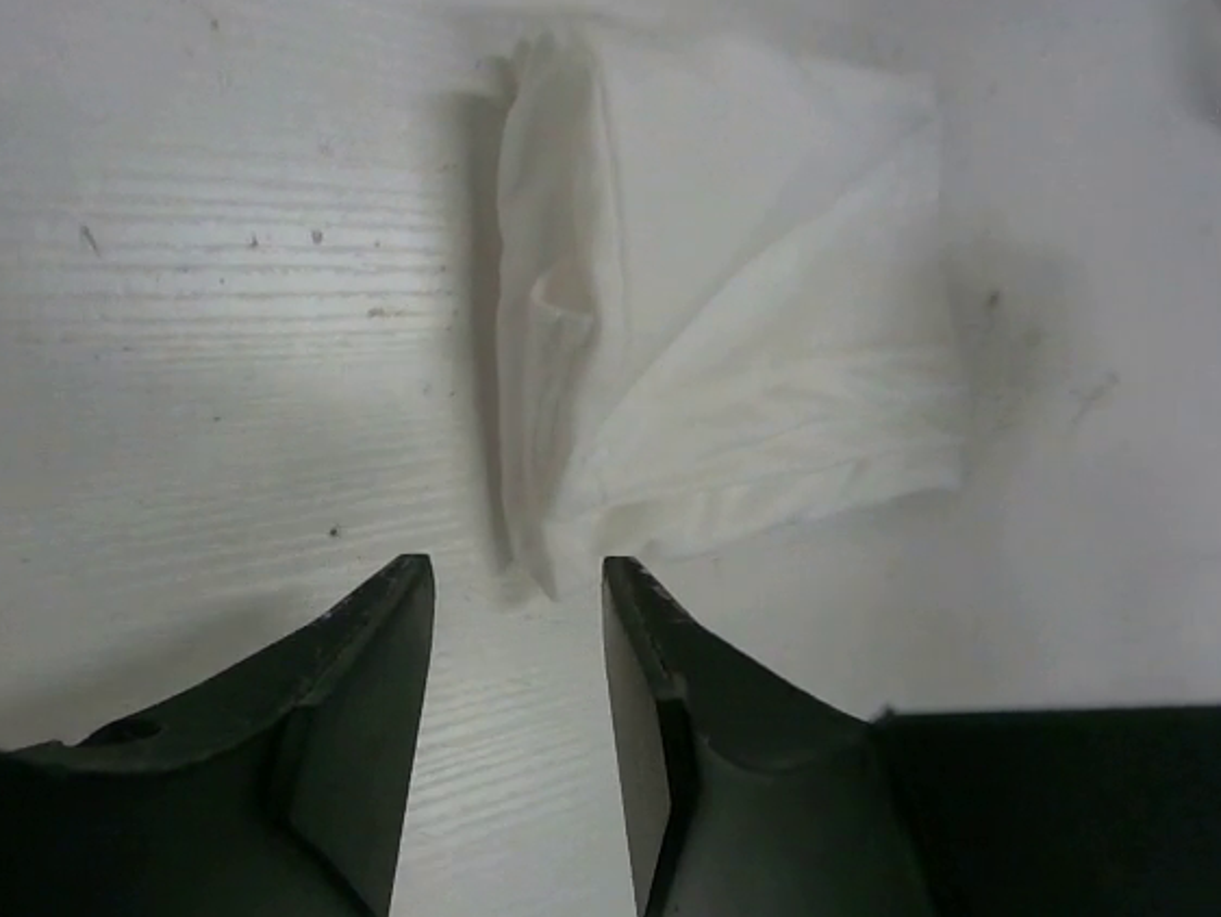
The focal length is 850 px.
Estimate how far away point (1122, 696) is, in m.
0.38
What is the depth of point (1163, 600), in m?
0.40
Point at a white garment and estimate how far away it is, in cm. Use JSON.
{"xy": [726, 348], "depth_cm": 21.6}
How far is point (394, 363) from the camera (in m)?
0.19
